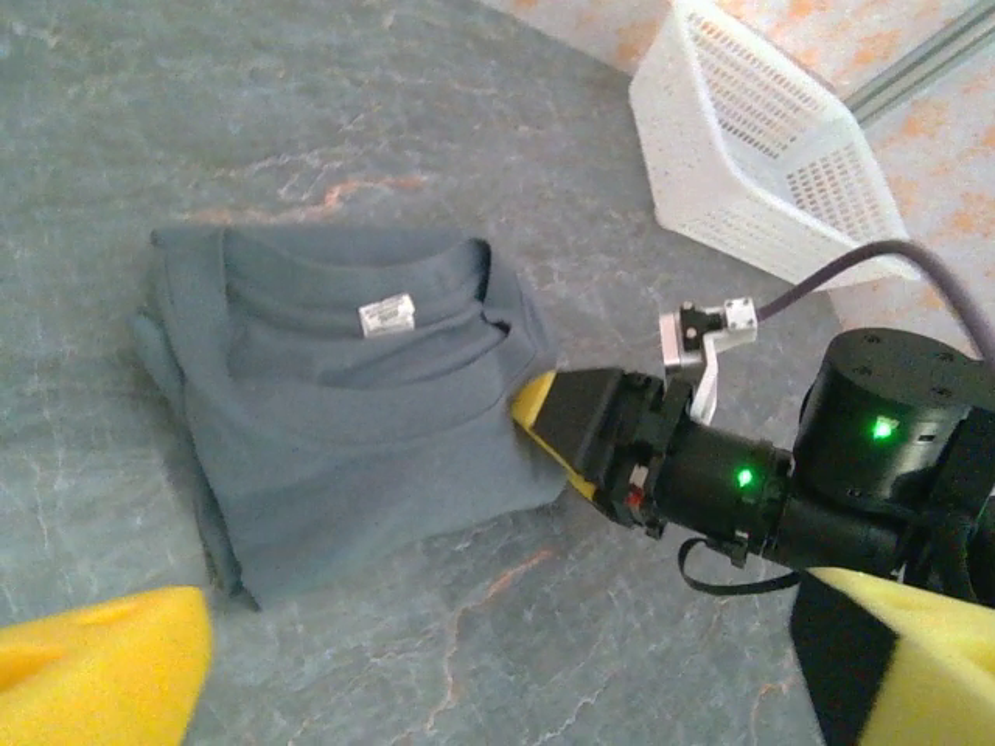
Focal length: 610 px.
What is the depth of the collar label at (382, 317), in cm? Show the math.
True span ≈ 2.9 cm
Opposite edges: (362, 323), (414, 309)
Apparent span = √((414 - 362)² + (323 - 309)²) = 54 px
Depth = focal length × true span / apparent span = 610 × 2.9 / 54 = 32.8 cm
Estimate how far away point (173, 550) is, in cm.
26.4
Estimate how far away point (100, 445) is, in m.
0.264
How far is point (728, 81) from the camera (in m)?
0.670
